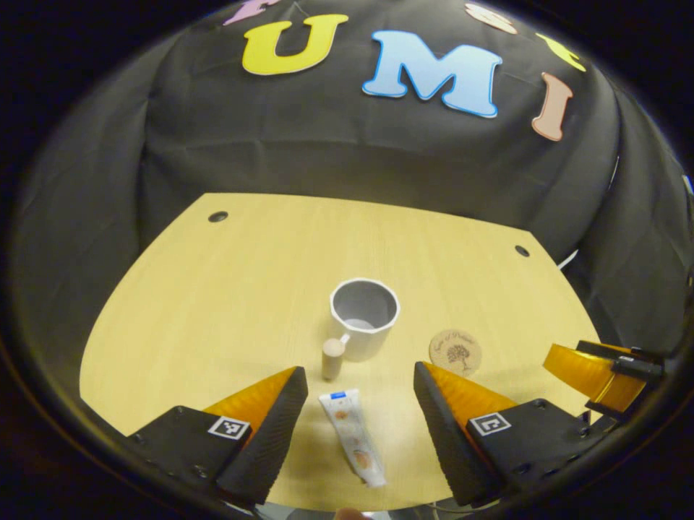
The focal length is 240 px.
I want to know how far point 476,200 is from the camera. 65.5 cm
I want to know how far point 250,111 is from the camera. 51.2 cm
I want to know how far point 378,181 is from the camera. 65.9 cm
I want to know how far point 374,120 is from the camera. 52.5 cm
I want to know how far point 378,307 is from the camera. 30.8 cm
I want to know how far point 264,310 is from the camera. 34.9 cm
